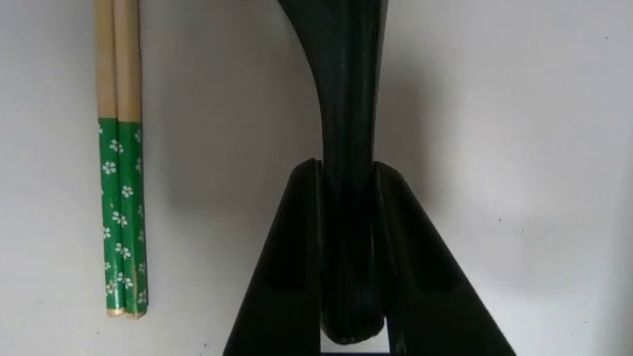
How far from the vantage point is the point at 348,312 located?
0.112 meters

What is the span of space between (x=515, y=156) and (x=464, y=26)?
0.056 metres

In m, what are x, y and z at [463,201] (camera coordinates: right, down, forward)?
(0.060, 0.010, 0.156)

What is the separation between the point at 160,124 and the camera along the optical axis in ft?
0.476

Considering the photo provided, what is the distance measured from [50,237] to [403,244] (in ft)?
0.445

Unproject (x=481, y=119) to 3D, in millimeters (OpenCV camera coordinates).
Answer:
(66, -23, 153)

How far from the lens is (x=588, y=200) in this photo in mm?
160

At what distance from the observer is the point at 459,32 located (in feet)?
0.476

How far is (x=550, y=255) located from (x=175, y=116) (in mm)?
164

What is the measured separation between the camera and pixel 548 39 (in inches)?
5.73

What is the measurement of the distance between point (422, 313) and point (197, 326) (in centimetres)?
11.2

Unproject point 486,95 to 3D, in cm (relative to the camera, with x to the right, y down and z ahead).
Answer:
(6.7, -3.3, 15.1)

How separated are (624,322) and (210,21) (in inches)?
8.39

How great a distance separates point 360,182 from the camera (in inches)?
4.70

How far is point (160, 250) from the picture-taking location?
0.494ft

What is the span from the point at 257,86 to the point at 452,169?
0.276 ft

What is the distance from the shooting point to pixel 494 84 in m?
0.150

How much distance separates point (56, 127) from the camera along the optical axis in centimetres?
14.2
